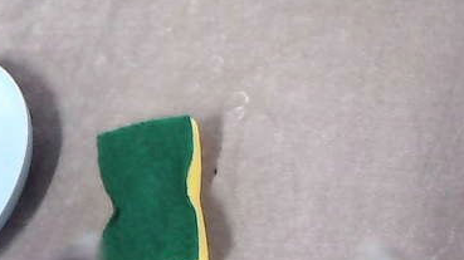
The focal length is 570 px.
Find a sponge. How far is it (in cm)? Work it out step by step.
Pixel: (150, 160)
Edges: (113, 205), (198, 199)
Apparent size = √((198 - 113)² + (205 - 199)²) = 85 px
Actual size ≈ 5.6 cm
Distance = focal length · actual size / apparent size = 570 · 5.6 / 85 = 37.6 cm
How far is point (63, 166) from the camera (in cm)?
41.8
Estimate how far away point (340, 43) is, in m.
0.394
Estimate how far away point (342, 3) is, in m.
0.407
